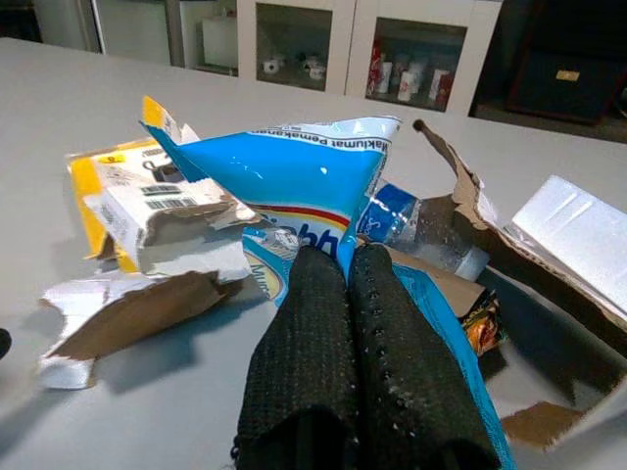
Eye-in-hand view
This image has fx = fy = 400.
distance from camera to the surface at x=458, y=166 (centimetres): 23.3
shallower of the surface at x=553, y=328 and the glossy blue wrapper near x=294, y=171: glossy blue wrapper near x=294, y=171
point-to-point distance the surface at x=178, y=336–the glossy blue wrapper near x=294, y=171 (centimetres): 18.7
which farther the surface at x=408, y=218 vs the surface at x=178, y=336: surface at x=408, y=218
